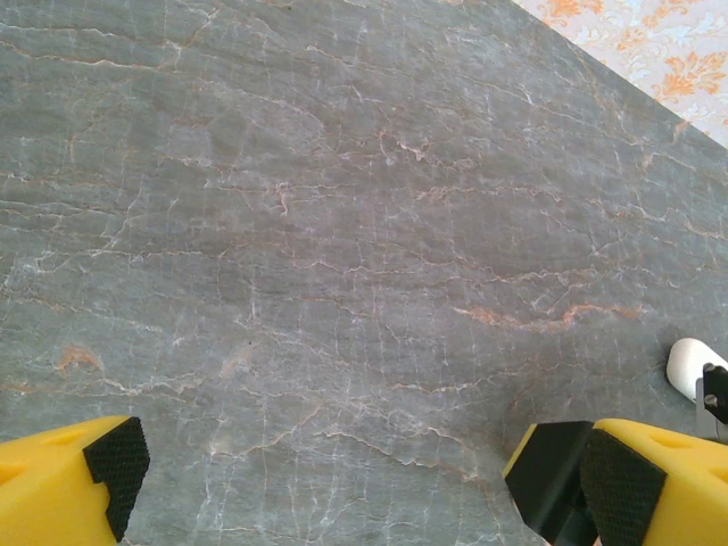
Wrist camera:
Please tell me whether the point at (68, 102) or the point at (652, 241) is farther from the camera. -> My answer is the point at (652, 241).
Please tell me whether the point at (352, 346) or the point at (605, 203) is farther from the camera. -> My answer is the point at (605, 203).
Please tell me whether the point at (112, 63) or the point at (105, 304) is farther from the camera. -> My answer is the point at (112, 63).
How far is the point at (461, 276) from where the picture was taken? -> It's 30.9 cm away.
need distance the point at (352, 346) to the point at (652, 241) -> Looks like 29.8 cm.
how far apart the point at (605, 203) and the point at (68, 102) -> About 40.1 cm.
The point at (112, 63) and the point at (461, 276): distance? -> The distance is about 25.8 cm.
